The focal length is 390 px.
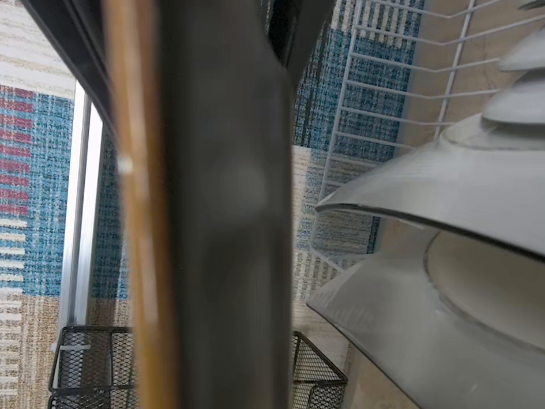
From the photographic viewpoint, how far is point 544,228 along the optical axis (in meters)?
0.100

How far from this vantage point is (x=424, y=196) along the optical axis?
0.142 metres

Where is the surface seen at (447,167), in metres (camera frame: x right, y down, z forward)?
(0.064, -0.012, 0.149)

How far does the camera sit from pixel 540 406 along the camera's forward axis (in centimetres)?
10.3

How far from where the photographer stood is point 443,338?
0.447 feet

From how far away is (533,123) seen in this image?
146mm

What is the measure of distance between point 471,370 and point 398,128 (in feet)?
1.493

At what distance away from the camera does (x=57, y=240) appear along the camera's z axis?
44.0cm

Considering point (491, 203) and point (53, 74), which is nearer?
point (491, 203)

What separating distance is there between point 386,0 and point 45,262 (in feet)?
1.727

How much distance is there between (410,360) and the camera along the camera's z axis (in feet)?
0.450

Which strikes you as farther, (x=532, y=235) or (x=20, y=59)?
(x=20, y=59)

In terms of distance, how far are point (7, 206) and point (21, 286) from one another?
88mm

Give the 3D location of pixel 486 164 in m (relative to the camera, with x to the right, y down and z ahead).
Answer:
(0.071, -0.012, 0.135)

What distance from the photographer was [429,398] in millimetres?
122

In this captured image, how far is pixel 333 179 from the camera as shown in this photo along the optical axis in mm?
545

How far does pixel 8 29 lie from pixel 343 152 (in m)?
0.406

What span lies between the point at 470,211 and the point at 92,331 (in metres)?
0.418

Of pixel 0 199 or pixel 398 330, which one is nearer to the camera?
pixel 398 330

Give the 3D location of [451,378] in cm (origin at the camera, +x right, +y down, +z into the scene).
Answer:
(5.7, 5.3, 12.3)

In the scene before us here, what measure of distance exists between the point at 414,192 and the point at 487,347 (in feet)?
0.182

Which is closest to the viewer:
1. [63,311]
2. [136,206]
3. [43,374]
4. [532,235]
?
[136,206]

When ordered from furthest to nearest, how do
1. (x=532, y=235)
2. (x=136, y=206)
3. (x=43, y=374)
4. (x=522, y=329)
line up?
(x=43, y=374) → (x=522, y=329) → (x=532, y=235) → (x=136, y=206)
